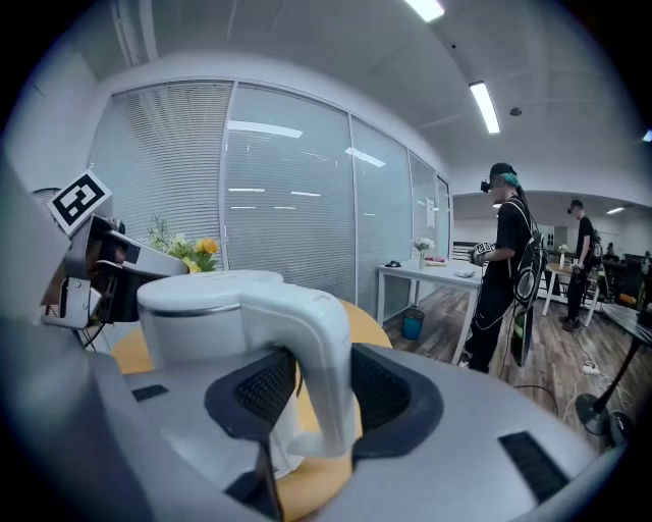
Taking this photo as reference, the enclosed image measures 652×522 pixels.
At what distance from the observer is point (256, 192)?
0.904 m

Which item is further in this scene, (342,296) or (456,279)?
(342,296)

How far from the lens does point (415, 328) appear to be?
4.429 feet

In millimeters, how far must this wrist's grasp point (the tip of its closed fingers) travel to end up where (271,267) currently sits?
998

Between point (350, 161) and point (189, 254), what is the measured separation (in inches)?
56.62

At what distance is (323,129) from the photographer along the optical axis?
41.77 inches

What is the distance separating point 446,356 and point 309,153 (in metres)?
2.066

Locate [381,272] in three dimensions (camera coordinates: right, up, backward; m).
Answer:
(0.578, -0.090, -1.547)

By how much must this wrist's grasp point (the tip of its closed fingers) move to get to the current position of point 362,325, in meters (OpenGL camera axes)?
(0.136, -0.167, -0.412)

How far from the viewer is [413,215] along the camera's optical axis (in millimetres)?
1854

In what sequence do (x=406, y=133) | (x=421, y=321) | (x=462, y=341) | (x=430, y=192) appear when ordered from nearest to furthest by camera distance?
(x=462, y=341), (x=421, y=321), (x=406, y=133), (x=430, y=192)

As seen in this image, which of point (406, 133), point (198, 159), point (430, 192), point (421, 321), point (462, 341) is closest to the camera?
point (198, 159)

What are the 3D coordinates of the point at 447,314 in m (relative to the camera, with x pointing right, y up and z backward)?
(1.643, -0.681, -1.704)

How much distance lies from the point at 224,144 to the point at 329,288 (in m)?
1.327

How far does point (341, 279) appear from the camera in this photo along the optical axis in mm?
1374

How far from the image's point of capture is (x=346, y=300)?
144.3 cm

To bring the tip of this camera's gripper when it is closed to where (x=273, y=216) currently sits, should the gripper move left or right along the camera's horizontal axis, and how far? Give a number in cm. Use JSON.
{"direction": "left", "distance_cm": 35.0}

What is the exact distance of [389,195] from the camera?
5.113ft

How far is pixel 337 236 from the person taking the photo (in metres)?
1.283

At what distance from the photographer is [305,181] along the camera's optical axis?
41.86 inches

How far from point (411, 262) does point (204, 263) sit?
1882 millimetres

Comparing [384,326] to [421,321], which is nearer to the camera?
[421,321]

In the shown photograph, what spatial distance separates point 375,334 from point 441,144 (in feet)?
13.232

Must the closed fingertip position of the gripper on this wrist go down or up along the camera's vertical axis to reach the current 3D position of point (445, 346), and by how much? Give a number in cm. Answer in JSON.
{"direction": "down", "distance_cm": 74.4}

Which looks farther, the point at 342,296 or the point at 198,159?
the point at 342,296

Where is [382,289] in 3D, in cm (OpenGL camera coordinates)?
(60.7, -26.9, -158.5)

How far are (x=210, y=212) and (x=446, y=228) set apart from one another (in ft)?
12.255
